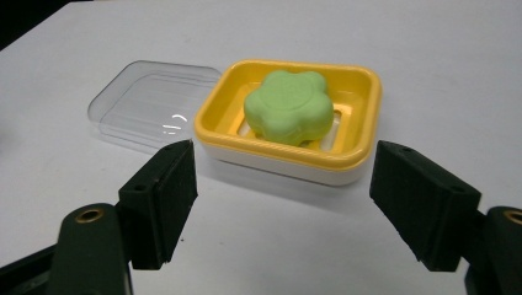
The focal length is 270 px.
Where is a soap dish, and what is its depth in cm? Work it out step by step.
Location: (227, 135)
Edges: (205, 101), (375, 131)
Size in the image = √((375 - 205)² + (131 - 101)²) = 173 px
True size ≈ 13.0 cm
Depth = focal length · true size / size in the image = 270 · 13.0 / 173 = 20.3 cm
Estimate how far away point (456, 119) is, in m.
0.203
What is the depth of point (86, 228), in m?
0.059
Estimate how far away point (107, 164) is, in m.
0.249
